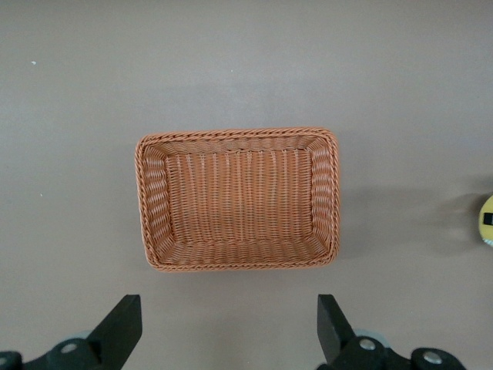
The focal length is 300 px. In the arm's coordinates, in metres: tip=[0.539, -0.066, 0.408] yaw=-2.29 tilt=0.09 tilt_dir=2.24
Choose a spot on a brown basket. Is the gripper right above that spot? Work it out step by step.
Brown basket: at (239, 199)
Going straight down, the gripper lands at: (246, 184)
Gap right in the image ≈ -0.013 m
Gap up in the image ≈ -0.029 m
Image right, in the arm's axes = (cos(yaw), sin(yaw)) = (cos(-2.29), sin(-2.29)) = (-0.659, -0.752)
Image up, in the arm's axes = (-sin(yaw), cos(yaw)) = (0.752, -0.659)
Move = gap right · image right + gap up · image up = -0.013 · (-0.659, -0.752) + (-0.029) · (0.752, -0.659) = (-0.013, 0.029) m
Target = tip + move = (0.539, -0.066) + (-0.013, 0.029) = (0.526, -0.037) m
Distance to move = √((-0.013)² + 0.029²) = 0.032 m
Lined up (within 0.02 m)? 0.032 ≥ 0.02, so no
